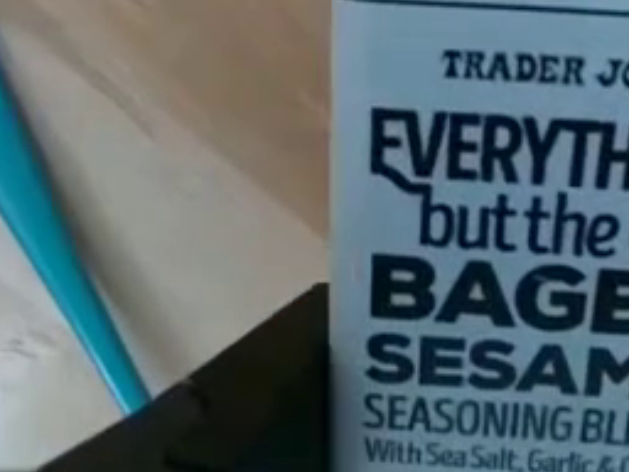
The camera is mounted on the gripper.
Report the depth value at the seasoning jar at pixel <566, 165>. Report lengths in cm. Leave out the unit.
7.1
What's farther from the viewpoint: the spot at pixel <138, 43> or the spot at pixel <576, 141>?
spot at pixel <138, 43>
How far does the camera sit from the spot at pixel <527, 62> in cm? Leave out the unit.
6.9
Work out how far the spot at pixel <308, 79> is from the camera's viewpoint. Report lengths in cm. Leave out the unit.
11.8
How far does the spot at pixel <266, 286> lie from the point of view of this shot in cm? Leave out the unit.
13.5
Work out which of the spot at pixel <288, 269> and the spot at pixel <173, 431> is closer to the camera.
spot at pixel <173, 431>
